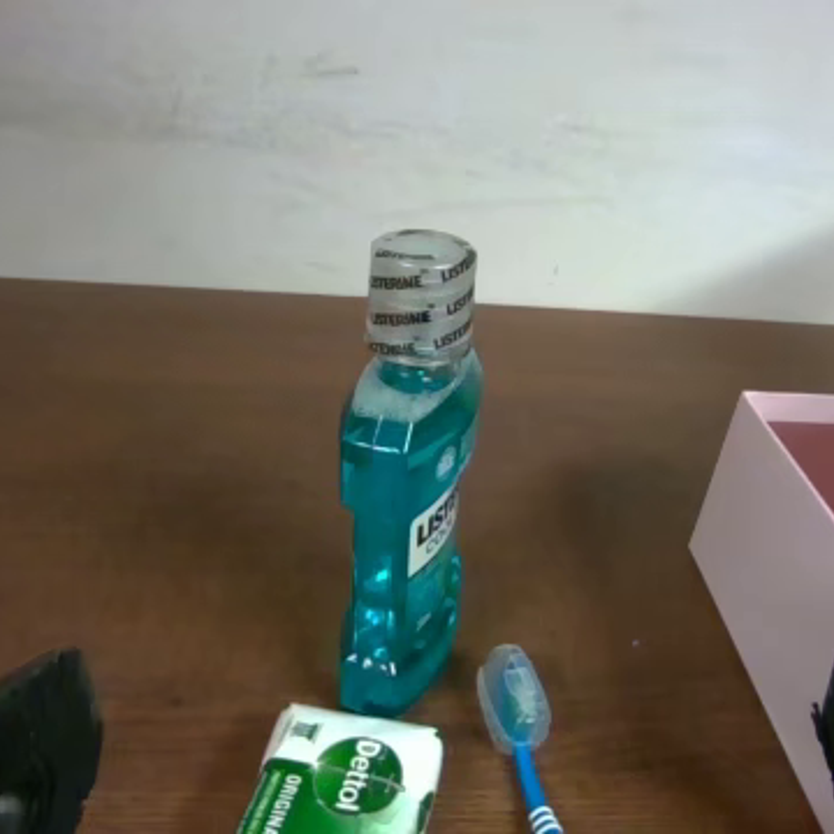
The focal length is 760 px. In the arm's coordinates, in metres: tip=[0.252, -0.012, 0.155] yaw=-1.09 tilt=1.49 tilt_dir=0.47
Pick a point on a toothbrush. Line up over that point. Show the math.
Toothbrush: pixel (508, 691)
Spot straight below the gripper: below the picture
Error right in the picture ≈ 0.030 m
Error up in the picture ≈ 0.121 m
Picture right, in the arm's axes = (cos(yaw), sin(yaw)) = (cos(-1.09), sin(-1.09)) = (0.462, -0.887)
Picture up, in the arm's axes = (-sin(yaw), cos(yaw)) = (0.887, 0.462)
Move = error right × picture right + error up × picture up = 0.030 × (0.462, -0.887) + 0.121 × (0.887, 0.462) = (0.121, 0.029) m
Target = tip + move = (0.252, -0.012) + (0.121, 0.029) = (0.373, 0.017) m
Distance to move = √(0.121² + 0.029²) = 0.124 m
Lined up already (within 0.02 m)? 0.124 ≥ 0.02, so no
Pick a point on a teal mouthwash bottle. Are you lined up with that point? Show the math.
Teal mouthwash bottle: pixel (415, 394)
Spot straight below the gripper: below the picture
Error right in the picture ≈ -0.013 m
Error up in the picture ≈ 0.132 m
Picture right, in the arm's axes = (cos(yaw), sin(yaw)) = (cos(-1.09), sin(-1.09)) = (0.462, -0.887)
Picture up, in the arm's axes = (-sin(yaw), cos(yaw)) = (0.887, 0.462)
Move = error right × picture right + error up × picture up = -0.013 × (0.462, -0.887) + 0.132 × (0.887, 0.462) = (0.111, 0.073) m
Target = tip + move = (0.252, -0.012) + (0.111, 0.073) = (0.363, 0.061) m
Distance to move = √(0.111² + 0.073²) = 0.133 m
Lined up (within 0.02 m)? 0.133 ≥ 0.02, so no
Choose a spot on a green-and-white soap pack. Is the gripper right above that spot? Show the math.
Green-and-white soap pack: pixel (350, 772)
Spot straight below the gripper: below the picture
Error right in the picture ≈ -0.022 m
Error up in the picture ≈ 0.076 m
Picture right, in the arm's axes = (cos(yaw), sin(yaw)) = (cos(-1.09), sin(-1.09)) = (0.462, -0.887)
Picture up, in the arm's axes = (-sin(yaw), cos(yaw)) = (0.887, 0.462)
Move = error right × picture right + error up × picture up = -0.022 × (0.462, -0.887) + 0.076 × (0.887, 0.462) = (0.057, 0.055) m
Target = tip + move = (0.252, -0.012) + (0.057, 0.055) = (0.309, 0.043) m
Distance to move = √(0.057² + 0.055²) = 0.079 m
Lined up (within 0.02 m)? 0.079 ≥ 0.02, so no
